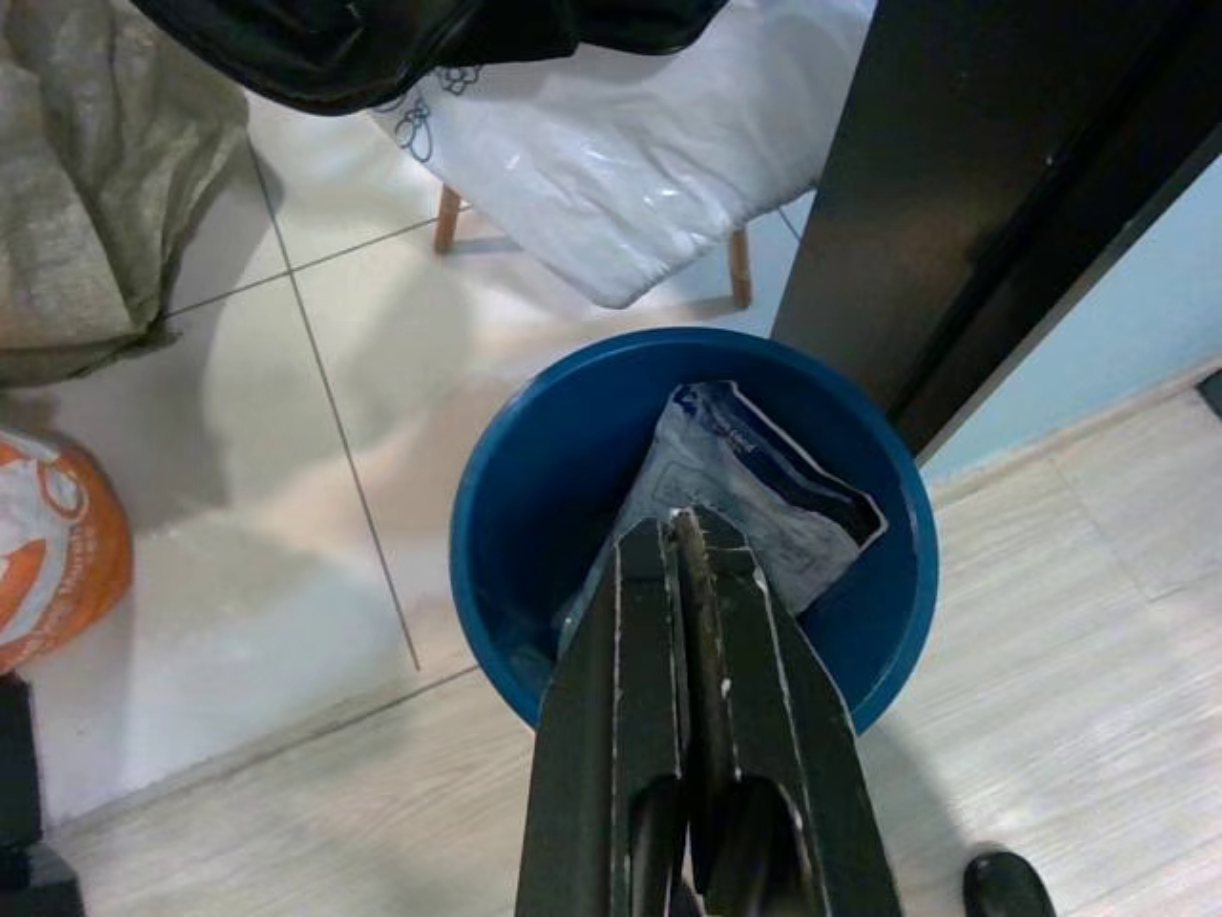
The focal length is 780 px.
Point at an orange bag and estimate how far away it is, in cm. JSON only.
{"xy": [65, 535], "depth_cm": 69.0}
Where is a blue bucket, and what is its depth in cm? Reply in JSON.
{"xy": [524, 469], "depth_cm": 55.0}
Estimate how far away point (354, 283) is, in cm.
91.9
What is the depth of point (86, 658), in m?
0.759
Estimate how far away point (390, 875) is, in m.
0.678
